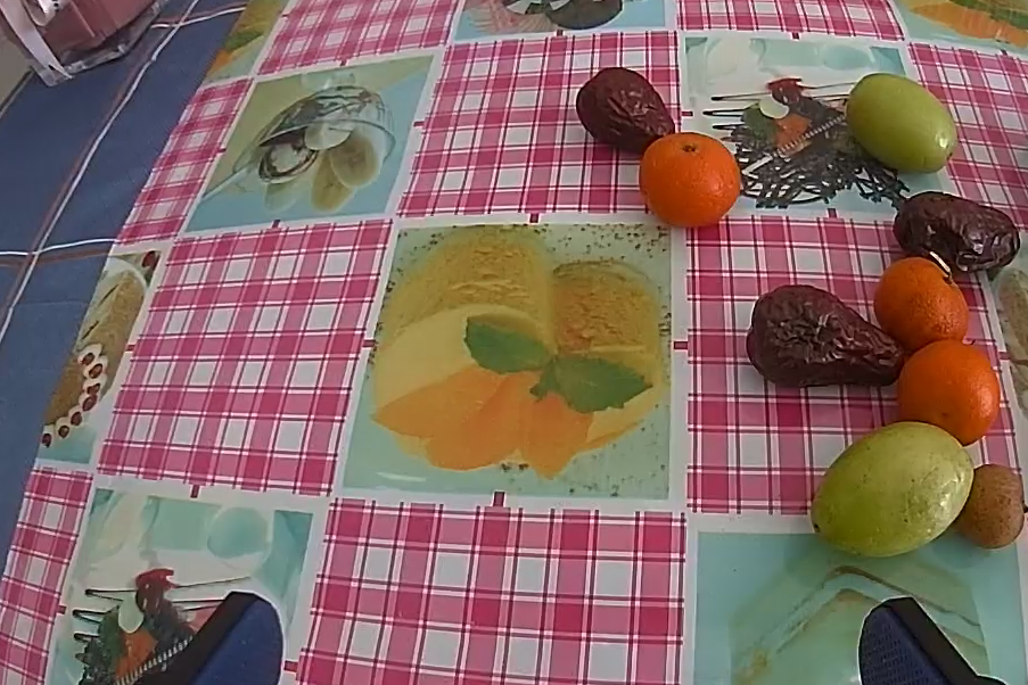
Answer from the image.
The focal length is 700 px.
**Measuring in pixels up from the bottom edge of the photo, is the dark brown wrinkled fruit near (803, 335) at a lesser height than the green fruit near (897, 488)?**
no

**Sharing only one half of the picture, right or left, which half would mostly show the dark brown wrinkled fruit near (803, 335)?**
right

